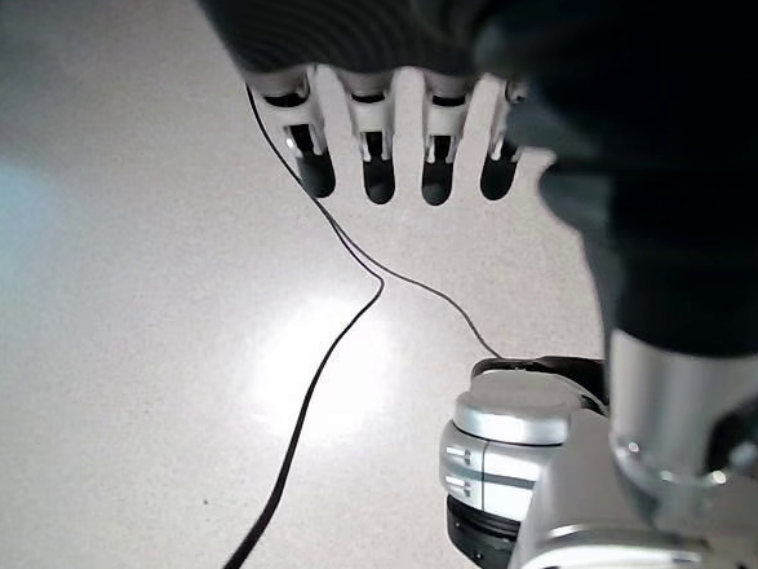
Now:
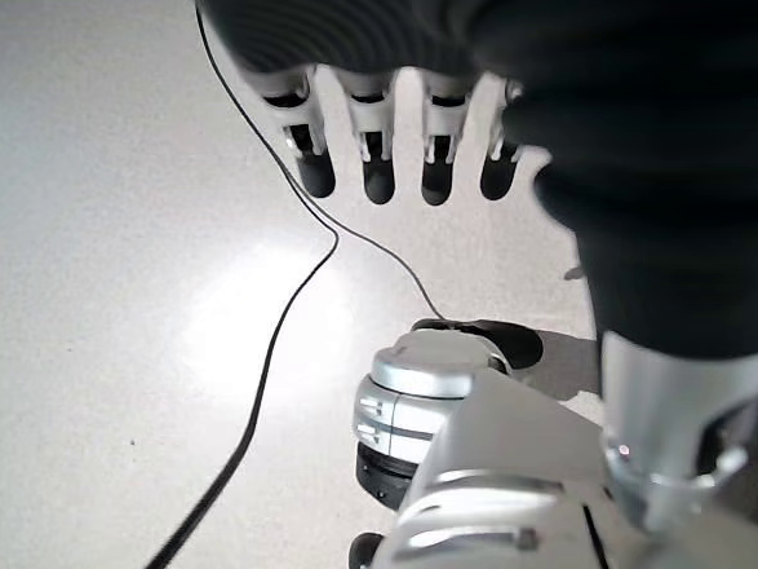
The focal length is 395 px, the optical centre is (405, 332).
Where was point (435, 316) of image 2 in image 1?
[493, 355]
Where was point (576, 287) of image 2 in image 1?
hidden
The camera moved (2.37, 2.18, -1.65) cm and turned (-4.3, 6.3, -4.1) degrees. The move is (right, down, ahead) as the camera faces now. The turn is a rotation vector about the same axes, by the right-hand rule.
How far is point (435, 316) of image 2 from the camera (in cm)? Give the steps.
In image 1: (493, 355)
Lens distortion: small
Without the rotation = (493, 355) rotated by (4.3, -6.3, 4.1) degrees = (447, 330)
Shift in y = 330 - 316 = 14 px
Pixels from centre = 330 - 332 = -2 px
Depth = (focal length * move down - pixels from centre * move ahead) / shift = (395 * 2.18 - (-2) * (-1.65)) / 14 = (861.1 - 3.3) / 14 = 857.8 / 14 = 61.3 cm
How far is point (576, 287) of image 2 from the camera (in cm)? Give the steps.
In image 1: hidden, so can't triangulate
Depth by eye ~ 57.5 cm
